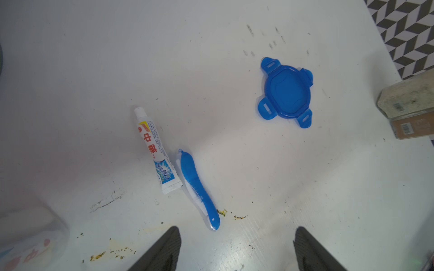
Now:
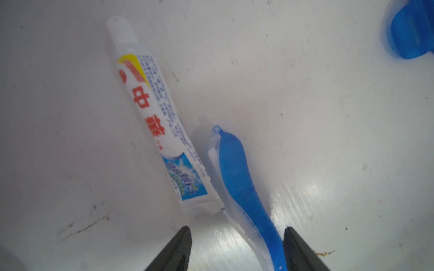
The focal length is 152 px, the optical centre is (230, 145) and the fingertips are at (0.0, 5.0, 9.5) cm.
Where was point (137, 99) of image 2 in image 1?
[145, 138]
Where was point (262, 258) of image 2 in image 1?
[203, 214]
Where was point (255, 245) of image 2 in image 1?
[199, 207]
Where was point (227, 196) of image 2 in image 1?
[184, 180]
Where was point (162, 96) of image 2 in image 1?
[156, 137]
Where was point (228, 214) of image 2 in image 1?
[184, 188]
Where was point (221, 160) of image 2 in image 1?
[181, 163]
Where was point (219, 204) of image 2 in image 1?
[180, 183]
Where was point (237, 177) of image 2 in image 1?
[189, 172]
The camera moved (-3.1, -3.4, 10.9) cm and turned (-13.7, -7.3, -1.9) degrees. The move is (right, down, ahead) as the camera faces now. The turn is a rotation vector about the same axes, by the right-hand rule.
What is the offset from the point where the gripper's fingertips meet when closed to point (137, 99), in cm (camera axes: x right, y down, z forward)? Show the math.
In image 1: (145, 138)
Lens distortion: small
Corrected for the turn = (145, 138) rotated by (13.7, 7.3, 1.9) degrees = (167, 99)
Shift in x = 167 − 137 = 30 px
Pixels from centre = 167 − 230 = -63 px
Depth = (focal length × move right − pixels from centre × move ahead) / shift = (152 × (-3.1) − (-63) × 10.9) / 30 = (-471.2 − (-686.7)) / 30 = 215.5 / 30 = 7.2 cm
Right of the camera ≈ -4.4 cm
Down from the camera ≈ -2.0 cm
Offset = (right, down, depth) − fingertips = (-4.4, -2.0, 7.2) − (0.0, 5.0, 9.5) = (-4.4, -7.0, -2.3) cm
Would the fingertips close on that exact spot? no
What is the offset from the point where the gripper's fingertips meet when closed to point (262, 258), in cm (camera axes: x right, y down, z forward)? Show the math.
In image 1: (203, 214)
Lens distortion: small
Corrected for the turn = (203, 214) rotated by (13.7, 7.3, 1.9) degrees = (222, 173)
Shift in y = 173 − 258 = -85 px
Pixels from centre = 173 − 145 = 28 px
Depth = (focal length × move down − pixels from centre × move ahead) / shift = (152 × (-3.4) − 28 × 10.9) / (-85) = (-516.8 − 305.2) / (-85) = -822 / (-85) = 9.7 cm
Right of the camera ≈ 2.0 cm
Down from the camera ≈ 6.7 cm
Offset = (right, down, depth) − fingertips = (2.0, 6.7, 9.7) − (0.0, 5.0, 9.5) = (2.0, 1.7, 0.2) cm
Would the fingertips close on that exact spot? maybe
